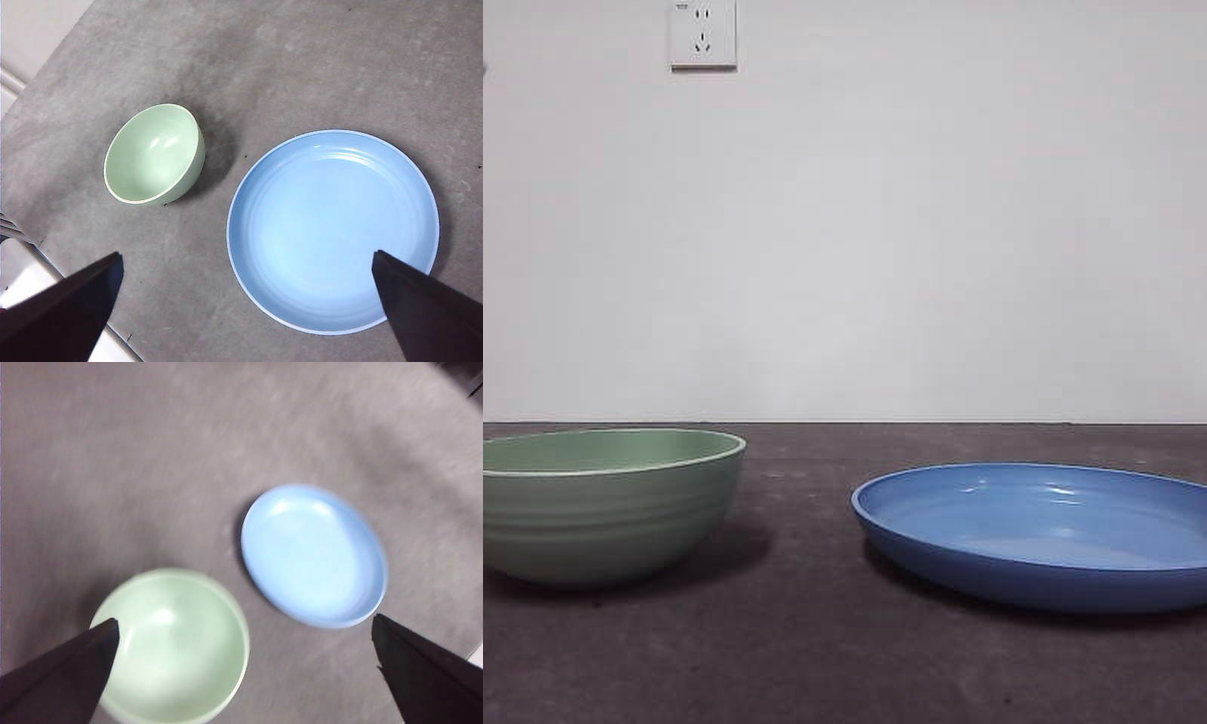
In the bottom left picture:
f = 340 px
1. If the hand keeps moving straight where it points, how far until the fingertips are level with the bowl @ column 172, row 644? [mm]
182 millimetres.
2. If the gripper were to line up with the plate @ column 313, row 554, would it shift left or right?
Right.
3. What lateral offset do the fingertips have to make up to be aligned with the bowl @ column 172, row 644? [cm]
Left 7.6 centimetres.
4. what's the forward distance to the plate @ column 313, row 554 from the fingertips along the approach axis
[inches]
12.3 inches.
